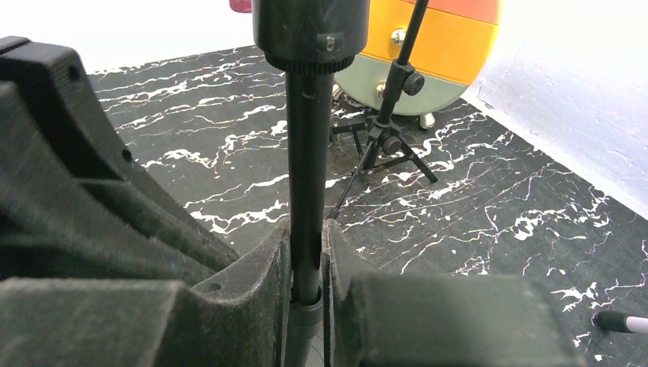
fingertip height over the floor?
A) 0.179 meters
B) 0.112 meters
A
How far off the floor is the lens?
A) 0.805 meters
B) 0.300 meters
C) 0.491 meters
B
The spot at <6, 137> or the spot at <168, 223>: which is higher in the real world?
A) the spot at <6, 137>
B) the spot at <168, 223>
A
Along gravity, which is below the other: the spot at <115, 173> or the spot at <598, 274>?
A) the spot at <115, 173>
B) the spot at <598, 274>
B
